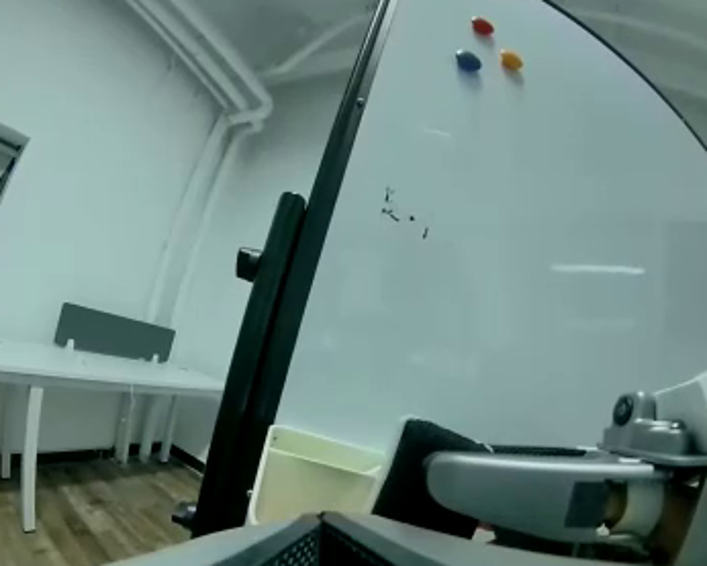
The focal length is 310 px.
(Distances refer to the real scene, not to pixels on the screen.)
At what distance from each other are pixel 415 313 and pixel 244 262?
0.445ft

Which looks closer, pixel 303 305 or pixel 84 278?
pixel 303 305

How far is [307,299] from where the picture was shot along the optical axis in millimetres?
227

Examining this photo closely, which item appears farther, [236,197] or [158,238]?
[236,197]

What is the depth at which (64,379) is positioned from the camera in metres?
0.880

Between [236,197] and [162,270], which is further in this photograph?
[236,197]

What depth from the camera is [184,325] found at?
2.082 meters

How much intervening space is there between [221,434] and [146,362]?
202.2cm

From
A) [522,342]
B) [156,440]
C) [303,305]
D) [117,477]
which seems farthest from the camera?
[156,440]

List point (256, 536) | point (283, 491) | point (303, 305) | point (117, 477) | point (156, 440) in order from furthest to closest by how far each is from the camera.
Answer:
point (156, 440) → point (117, 477) → point (303, 305) → point (283, 491) → point (256, 536)

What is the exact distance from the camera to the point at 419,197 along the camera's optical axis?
26.6 cm

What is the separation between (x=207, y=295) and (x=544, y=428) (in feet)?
7.373

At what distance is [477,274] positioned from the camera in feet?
0.855

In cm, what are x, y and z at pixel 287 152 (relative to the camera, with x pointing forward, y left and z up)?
(235.2, 47.8, 101.5)

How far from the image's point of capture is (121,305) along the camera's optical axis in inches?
66.33

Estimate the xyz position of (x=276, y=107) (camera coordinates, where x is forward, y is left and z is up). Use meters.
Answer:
(2.535, 0.595, 1.514)

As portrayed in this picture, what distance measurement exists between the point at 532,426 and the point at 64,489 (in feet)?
6.877

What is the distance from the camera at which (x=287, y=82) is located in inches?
102.56

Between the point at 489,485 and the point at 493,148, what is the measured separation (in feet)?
0.978

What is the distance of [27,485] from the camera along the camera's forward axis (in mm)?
654

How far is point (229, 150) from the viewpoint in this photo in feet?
7.815

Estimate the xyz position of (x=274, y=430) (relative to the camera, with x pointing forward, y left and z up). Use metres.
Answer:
(0.192, 0.054, -0.101)

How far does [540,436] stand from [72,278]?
6.949 feet
